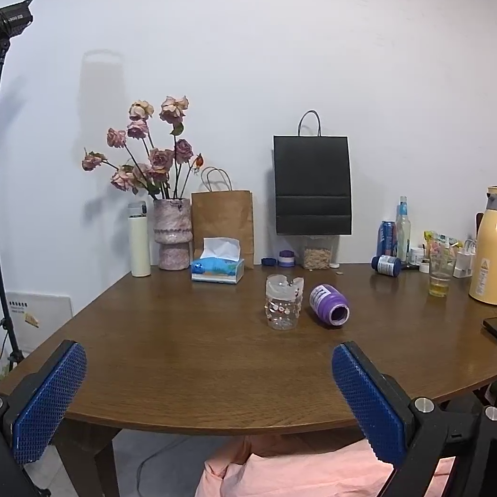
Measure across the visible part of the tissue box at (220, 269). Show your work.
True size ~ 15.2 cm
Opposite edges: (190, 268), (243, 271)
Size in pixels = sqrt((243 - 190)**2 + (271 - 268)**2) = 53 px
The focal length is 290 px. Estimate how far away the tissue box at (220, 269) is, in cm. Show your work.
Distance = focal length * true size / size in pixels = 290 * 15.2 / 53 = 83.2 cm
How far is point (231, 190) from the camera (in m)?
1.020
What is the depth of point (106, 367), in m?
0.400
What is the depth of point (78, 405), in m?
0.308
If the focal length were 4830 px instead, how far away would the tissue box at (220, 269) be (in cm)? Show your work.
Distance = focal length * true size / size in pixels = 4830 * 15.2 / 53 = 1385.2 cm
